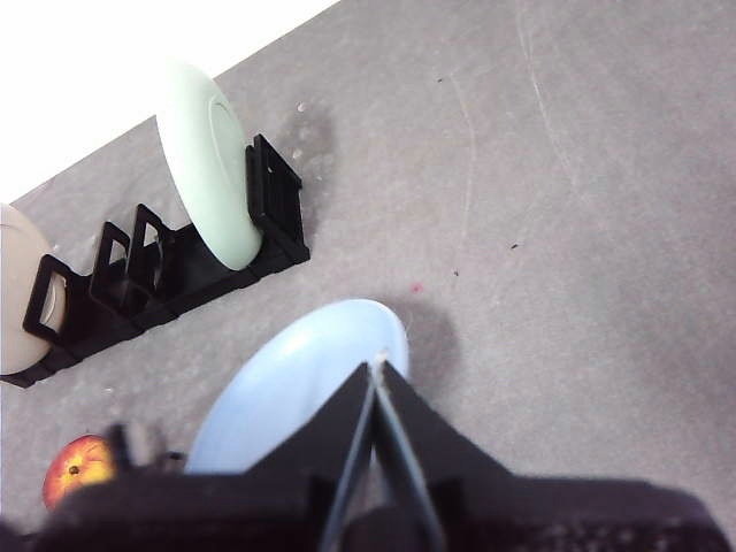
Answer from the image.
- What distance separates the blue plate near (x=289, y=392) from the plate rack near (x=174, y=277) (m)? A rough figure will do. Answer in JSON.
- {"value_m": 0.26}
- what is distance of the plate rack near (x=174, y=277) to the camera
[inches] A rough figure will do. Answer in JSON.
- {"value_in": 23}
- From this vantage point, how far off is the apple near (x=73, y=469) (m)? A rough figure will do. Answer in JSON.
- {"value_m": 0.43}
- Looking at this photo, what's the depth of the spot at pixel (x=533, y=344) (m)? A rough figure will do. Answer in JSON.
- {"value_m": 0.38}
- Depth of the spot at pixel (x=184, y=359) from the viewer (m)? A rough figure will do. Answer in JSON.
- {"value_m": 0.53}
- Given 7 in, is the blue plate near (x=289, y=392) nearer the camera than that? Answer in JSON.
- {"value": false}
